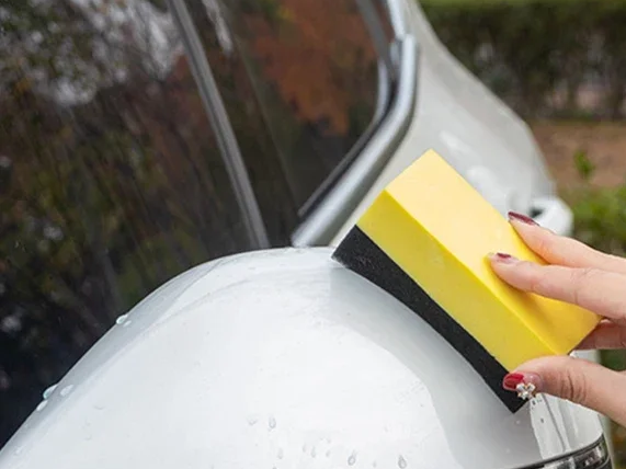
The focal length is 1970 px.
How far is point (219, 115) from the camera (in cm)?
118.1
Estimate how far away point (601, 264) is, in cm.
92.8
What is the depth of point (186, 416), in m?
0.813
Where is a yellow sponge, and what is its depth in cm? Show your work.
Location: (457, 271)
Edge pixels: (380, 194), (558, 354)
Apparent span = √((558 − 380)² + (354 − 194)²) = 239 px
True span ≈ 10.7 cm
Distance = focal length × true span ÷ apparent span = 1970 × 10.7 ÷ 239 = 88.2 cm
